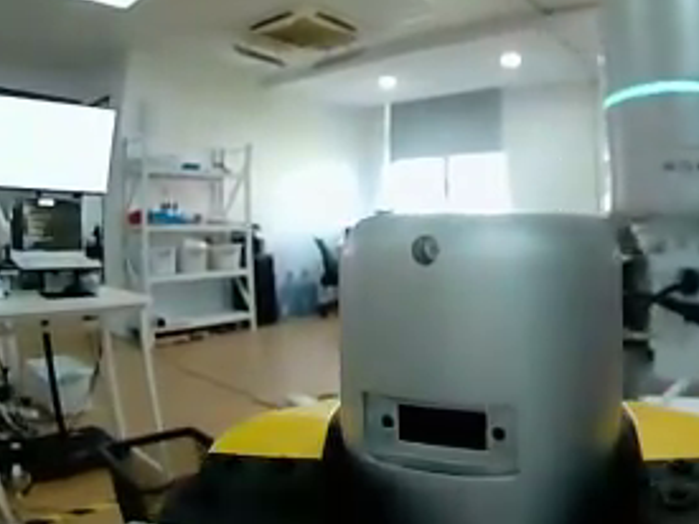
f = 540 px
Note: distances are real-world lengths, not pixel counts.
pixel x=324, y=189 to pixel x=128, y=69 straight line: 8.7 ft.
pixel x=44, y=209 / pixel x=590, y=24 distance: 12.7 ft.
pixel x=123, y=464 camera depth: 1.0 ft.
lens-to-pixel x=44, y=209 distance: 6.6 ft.
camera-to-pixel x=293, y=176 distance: 19.6 ft.
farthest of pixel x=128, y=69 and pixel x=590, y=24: Pixel x=128, y=69.
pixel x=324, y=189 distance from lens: 20.6 ft.
